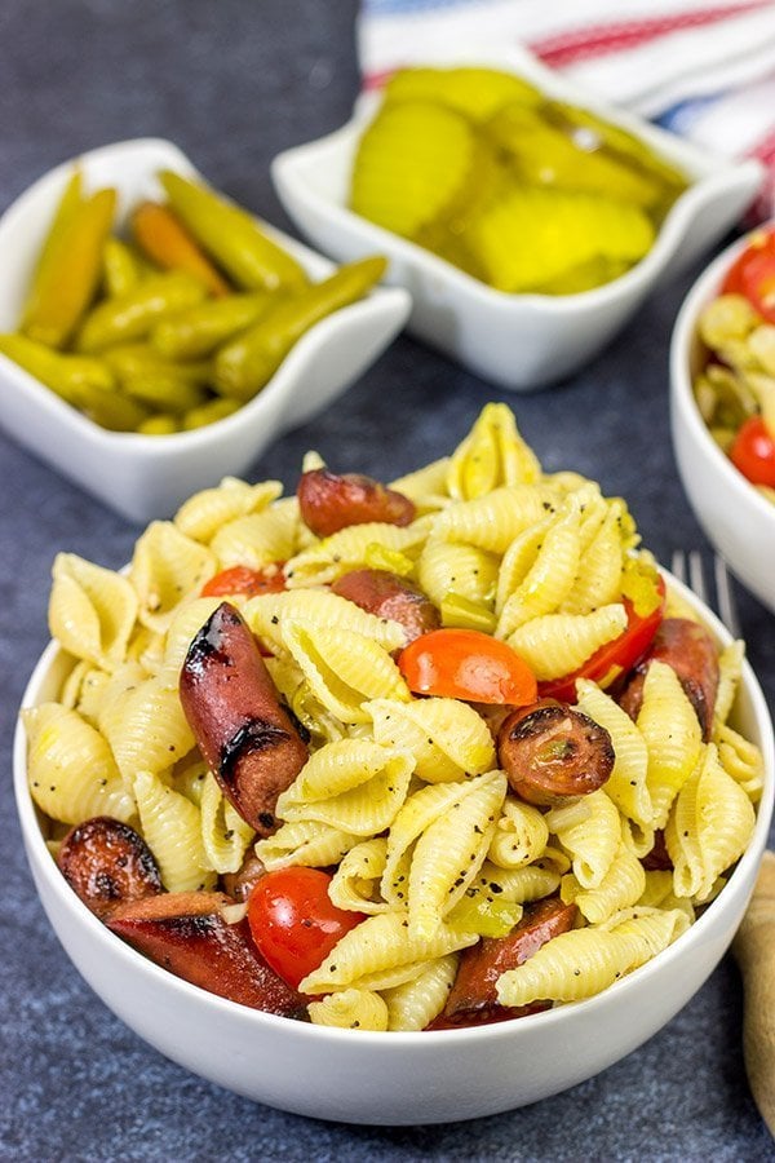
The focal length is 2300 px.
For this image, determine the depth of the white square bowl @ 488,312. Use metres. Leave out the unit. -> 0.573
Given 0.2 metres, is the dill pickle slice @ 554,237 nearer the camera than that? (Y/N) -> N
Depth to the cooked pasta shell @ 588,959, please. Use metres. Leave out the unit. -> 0.385
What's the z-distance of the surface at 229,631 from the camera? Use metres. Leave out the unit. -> 0.411
